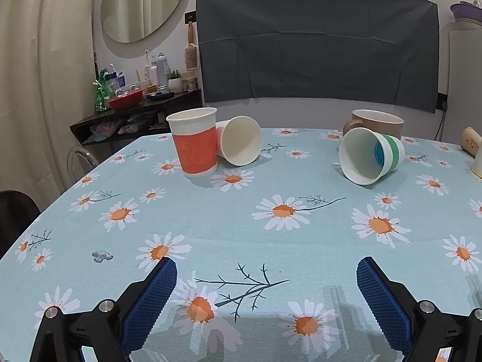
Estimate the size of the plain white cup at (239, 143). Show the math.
Physical size: about 7.6 cm
Opposite edges: (239, 116), (240, 166)
Size in pixels = sqrt((240 - 239)^2 + (166 - 116)^2) = 50 px
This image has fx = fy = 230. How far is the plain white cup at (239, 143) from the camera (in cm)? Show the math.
Distance = focal length * physical size / size in pixels = 230 * 7.6 / 50 = 35.0 cm
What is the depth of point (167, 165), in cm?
36.0
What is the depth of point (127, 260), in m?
0.18
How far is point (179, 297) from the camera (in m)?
0.15
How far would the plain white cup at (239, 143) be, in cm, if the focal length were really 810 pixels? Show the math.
Distance = focal length * physical size / size in pixels = 810 * 7.6 / 50 = 123.1 cm
